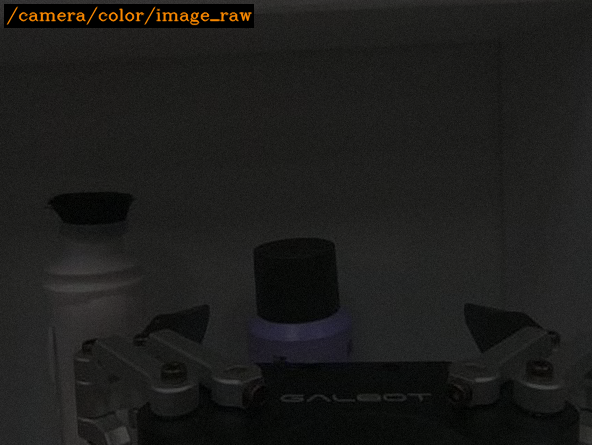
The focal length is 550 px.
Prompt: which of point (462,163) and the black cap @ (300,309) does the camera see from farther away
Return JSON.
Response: {"estimate": "point (462,163)"}

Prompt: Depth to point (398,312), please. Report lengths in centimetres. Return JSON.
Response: {"estimate_cm": 28.8}

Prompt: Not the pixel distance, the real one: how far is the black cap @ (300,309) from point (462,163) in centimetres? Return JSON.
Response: {"estimate_cm": 11.9}

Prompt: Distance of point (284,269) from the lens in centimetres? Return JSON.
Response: {"estimate_cm": 21.4}

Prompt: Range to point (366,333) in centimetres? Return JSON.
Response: {"estimate_cm": 29.0}

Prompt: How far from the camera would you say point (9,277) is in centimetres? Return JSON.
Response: {"estimate_cm": 27.6}

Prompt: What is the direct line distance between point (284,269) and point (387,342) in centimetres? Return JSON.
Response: {"estimate_cm": 10.4}

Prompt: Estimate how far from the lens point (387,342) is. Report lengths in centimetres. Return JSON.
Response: {"estimate_cm": 29.1}

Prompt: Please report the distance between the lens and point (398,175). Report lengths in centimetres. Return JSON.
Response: {"estimate_cm": 27.5}

